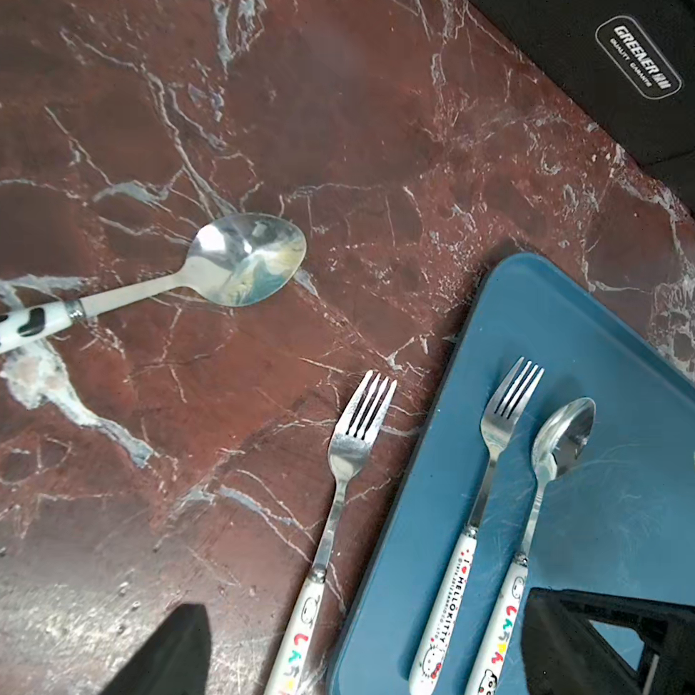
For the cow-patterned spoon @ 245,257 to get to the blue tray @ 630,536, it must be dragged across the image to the right.
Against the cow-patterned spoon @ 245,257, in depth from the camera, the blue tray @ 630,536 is farther.
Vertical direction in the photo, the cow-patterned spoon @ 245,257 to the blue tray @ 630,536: down.
